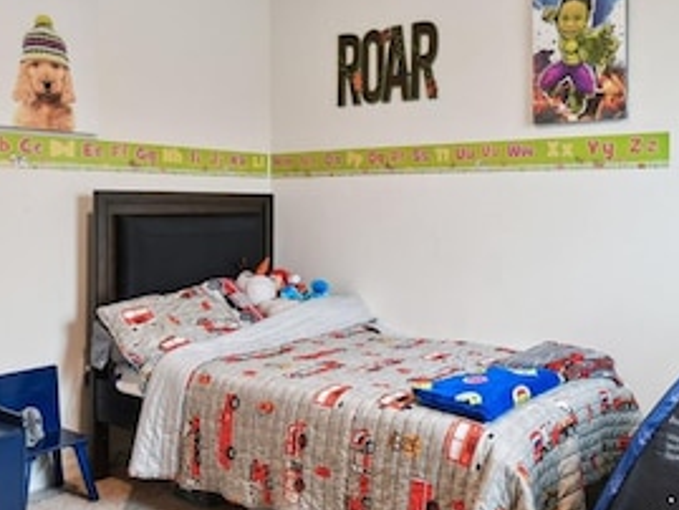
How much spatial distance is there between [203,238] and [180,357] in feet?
2.61

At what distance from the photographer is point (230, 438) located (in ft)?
9.08

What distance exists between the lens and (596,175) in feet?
9.71

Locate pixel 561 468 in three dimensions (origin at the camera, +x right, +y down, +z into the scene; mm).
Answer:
(677, 639, 2256)

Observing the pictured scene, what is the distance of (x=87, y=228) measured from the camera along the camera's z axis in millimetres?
3323

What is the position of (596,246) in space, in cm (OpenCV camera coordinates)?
(105, -4, 297)

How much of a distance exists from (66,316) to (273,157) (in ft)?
4.61

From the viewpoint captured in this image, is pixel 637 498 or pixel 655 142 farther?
pixel 655 142

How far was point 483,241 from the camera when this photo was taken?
3330 mm

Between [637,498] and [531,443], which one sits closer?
[637,498]

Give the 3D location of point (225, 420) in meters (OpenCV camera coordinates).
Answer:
(-0.40, 0.59, 2.79)

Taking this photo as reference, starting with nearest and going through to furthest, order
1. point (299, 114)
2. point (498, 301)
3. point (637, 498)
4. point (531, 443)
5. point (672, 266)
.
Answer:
point (637, 498) < point (531, 443) < point (672, 266) < point (498, 301) < point (299, 114)

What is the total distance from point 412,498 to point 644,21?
1.98m

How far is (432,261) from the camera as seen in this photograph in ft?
11.5

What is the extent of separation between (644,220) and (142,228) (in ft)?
6.93

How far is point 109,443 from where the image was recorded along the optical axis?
345cm

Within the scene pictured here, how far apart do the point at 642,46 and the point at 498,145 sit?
73 cm

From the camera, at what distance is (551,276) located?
3.11 meters

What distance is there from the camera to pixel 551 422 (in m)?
2.27

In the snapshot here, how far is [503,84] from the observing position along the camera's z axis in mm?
3237

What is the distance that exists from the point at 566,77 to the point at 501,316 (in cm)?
107

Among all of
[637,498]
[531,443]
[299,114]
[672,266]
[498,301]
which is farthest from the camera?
[299,114]

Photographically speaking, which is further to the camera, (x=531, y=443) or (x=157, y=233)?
(x=157, y=233)
